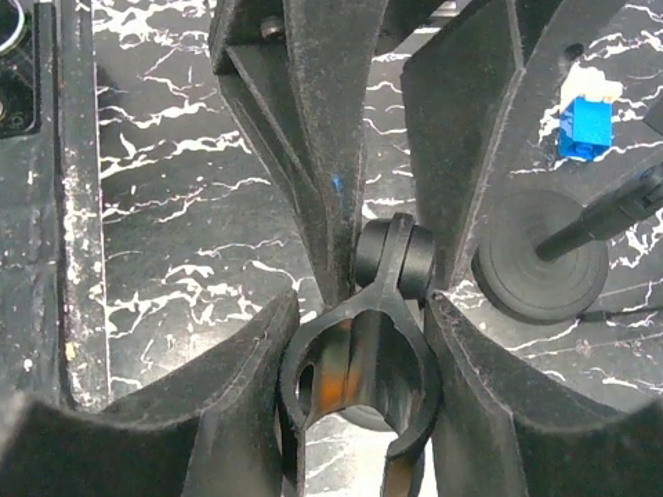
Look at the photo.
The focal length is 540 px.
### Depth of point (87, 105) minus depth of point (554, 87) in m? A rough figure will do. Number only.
0.34

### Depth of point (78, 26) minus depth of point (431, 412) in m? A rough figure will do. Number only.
0.38

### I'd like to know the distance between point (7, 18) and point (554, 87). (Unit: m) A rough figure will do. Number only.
0.48

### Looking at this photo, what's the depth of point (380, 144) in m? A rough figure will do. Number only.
0.46

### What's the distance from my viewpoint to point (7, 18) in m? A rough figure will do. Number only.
0.45

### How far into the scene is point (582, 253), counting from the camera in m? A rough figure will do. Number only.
0.42

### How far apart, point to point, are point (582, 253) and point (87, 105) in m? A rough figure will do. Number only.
0.43

